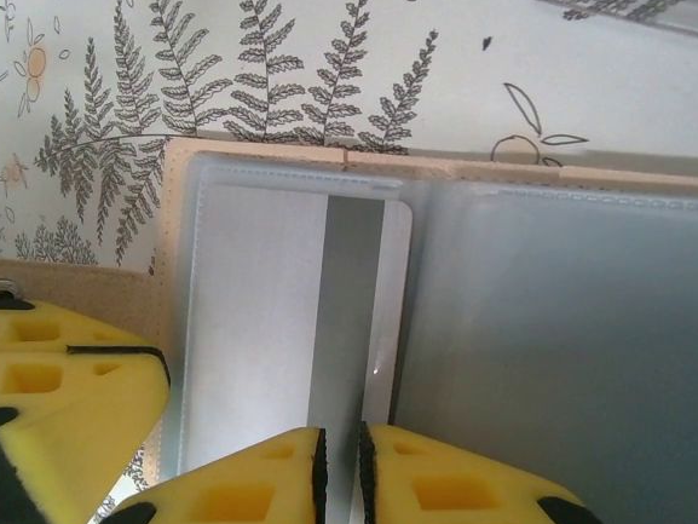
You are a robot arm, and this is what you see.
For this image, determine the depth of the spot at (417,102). 97 mm.
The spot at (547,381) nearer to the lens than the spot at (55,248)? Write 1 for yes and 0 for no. 1
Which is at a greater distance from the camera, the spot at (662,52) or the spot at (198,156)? The spot at (198,156).
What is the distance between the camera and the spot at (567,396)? 80 mm.
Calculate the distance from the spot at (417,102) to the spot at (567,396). 62 mm.
